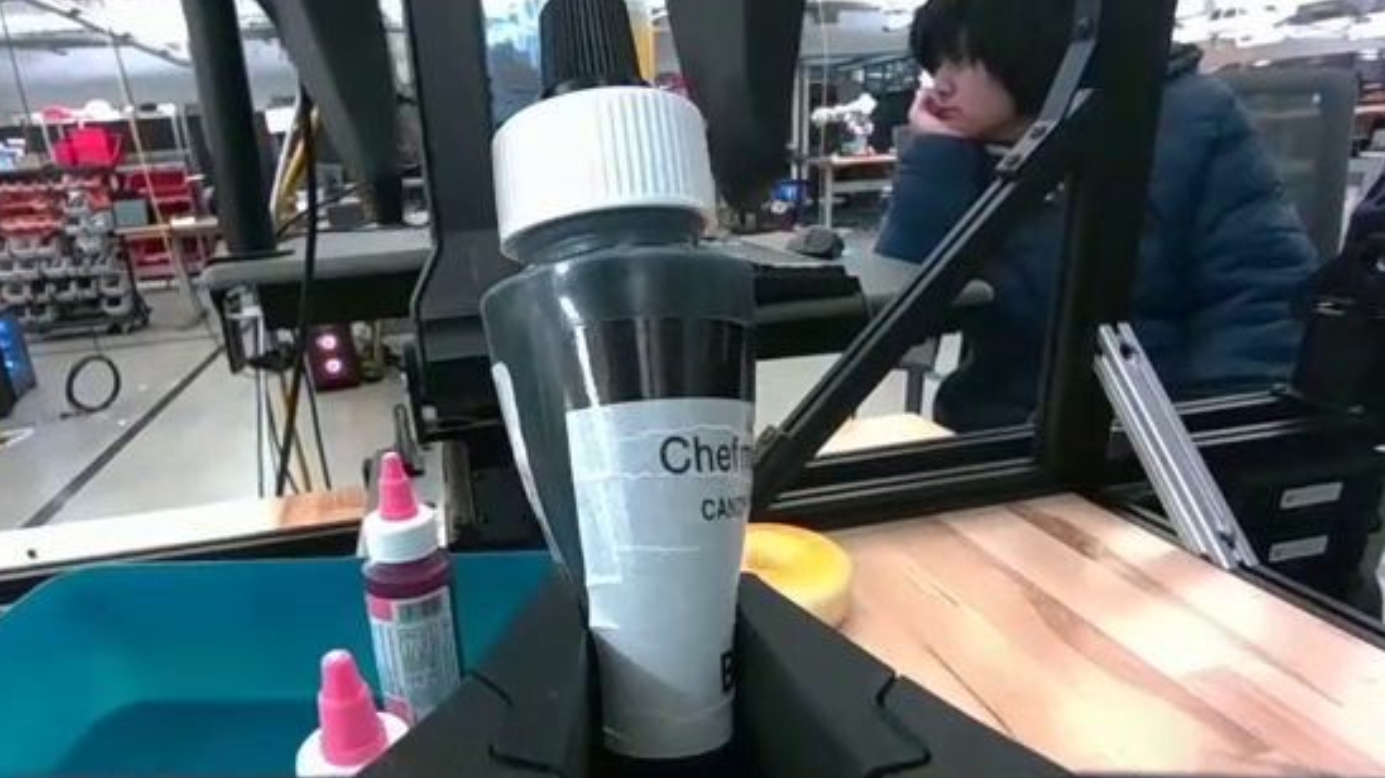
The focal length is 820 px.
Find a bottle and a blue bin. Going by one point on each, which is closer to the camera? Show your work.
Bottle: pixel (408, 574), depth ≈ 31.1 cm
Blue bin: pixel (142, 675), depth ≈ 37.7 cm
Comparison: 31.1 < 37.7
Closer to the camera: bottle
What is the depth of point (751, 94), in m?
0.100
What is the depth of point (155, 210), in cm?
476.8
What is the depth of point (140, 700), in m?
0.377
